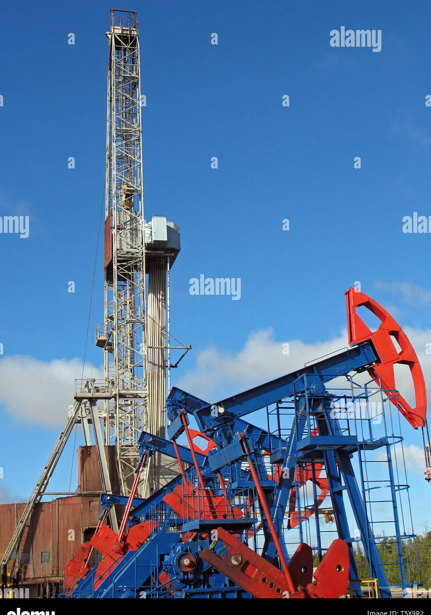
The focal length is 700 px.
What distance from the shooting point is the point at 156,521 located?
24.1 metres

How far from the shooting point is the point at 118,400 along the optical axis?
37639 mm

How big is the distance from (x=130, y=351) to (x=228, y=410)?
68.5 ft

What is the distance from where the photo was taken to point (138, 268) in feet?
133

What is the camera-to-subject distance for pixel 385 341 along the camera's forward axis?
19.2m

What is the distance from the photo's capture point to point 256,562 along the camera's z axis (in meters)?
14.8

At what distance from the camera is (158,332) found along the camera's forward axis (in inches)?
1578

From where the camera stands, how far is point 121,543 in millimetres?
24255

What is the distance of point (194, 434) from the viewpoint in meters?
27.3

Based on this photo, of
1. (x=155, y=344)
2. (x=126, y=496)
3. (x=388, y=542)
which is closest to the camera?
(x=388, y=542)

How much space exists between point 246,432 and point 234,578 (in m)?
6.77

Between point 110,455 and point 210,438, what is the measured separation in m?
17.9

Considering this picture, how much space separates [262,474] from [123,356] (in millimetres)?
20055

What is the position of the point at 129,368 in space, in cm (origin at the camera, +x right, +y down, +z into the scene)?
(-478, 339, 3880)

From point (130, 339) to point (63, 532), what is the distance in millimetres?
10993

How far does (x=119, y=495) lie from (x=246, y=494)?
1077cm

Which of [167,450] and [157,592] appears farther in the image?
[167,450]

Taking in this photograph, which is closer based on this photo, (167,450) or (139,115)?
(167,450)

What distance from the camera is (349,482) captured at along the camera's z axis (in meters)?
17.6

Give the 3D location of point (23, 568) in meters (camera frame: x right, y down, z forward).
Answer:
(-9.17, 12.40, 33.27)

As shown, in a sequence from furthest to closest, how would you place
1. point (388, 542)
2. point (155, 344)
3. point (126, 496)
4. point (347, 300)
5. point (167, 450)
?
point (155, 344)
point (126, 496)
point (167, 450)
point (347, 300)
point (388, 542)

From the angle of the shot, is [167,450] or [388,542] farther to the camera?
[167,450]

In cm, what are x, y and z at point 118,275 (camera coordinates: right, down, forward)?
(-560, -186, 4019)
